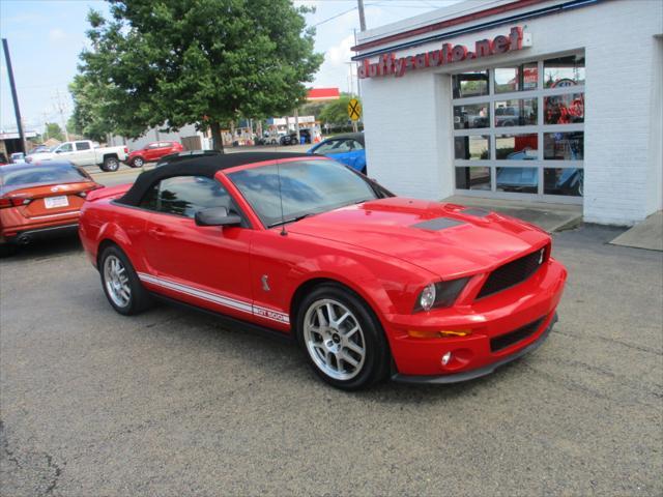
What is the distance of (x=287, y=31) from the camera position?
63.4 feet

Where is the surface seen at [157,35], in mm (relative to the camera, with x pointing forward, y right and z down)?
(16844, -5150, -6319)

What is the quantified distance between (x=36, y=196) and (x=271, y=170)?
5636 millimetres

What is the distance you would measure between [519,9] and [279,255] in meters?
7.20

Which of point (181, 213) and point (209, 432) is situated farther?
point (181, 213)

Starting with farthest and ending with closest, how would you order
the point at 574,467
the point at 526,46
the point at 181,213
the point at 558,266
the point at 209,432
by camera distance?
the point at 526,46
the point at 181,213
the point at 558,266
the point at 209,432
the point at 574,467

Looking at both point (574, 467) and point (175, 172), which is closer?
point (574, 467)

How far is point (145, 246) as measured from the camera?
16.6ft

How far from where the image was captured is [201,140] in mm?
43938

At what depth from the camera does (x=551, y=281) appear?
12.3 ft

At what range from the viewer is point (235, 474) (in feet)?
9.55

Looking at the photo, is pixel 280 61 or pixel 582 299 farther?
pixel 280 61

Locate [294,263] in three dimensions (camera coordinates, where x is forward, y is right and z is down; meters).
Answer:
(3.71, -0.24, 0.10)

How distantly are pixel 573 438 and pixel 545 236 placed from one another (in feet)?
4.69

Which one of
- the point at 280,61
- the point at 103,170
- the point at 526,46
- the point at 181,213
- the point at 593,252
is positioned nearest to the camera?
the point at 181,213

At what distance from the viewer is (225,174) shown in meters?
4.43

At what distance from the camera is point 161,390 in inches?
154

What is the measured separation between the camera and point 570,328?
4.52 meters

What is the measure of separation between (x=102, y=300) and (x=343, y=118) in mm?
74032

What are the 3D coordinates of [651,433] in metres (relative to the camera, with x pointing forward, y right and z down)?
(3.02, 1.70, 0.98)

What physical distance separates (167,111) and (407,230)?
1516 centimetres

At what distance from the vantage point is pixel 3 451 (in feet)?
10.8

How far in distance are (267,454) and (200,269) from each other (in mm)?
1838
